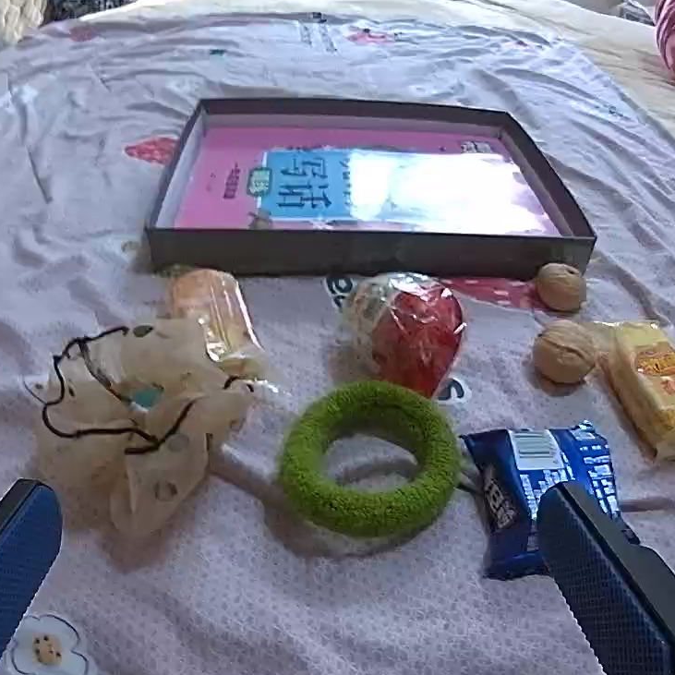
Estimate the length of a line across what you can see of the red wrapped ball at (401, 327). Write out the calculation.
Real size ≈ 6.1 cm
Endpoints: (344, 306), (459, 348)
Size in the image = √((459 − 344)² + (348 − 306)²) = 122 px
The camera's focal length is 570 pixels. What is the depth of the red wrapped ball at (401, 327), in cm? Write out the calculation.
Depth = focal length × real size / size in the image = 570 × 6.1 / 122 = 28.5 cm
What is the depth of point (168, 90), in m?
0.59
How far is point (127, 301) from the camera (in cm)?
33.1
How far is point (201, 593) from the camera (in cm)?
19.4
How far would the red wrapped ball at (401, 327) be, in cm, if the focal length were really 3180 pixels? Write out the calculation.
Depth = focal length × real size / size in the image = 3180 × 6.1 / 122 = 159.0 cm
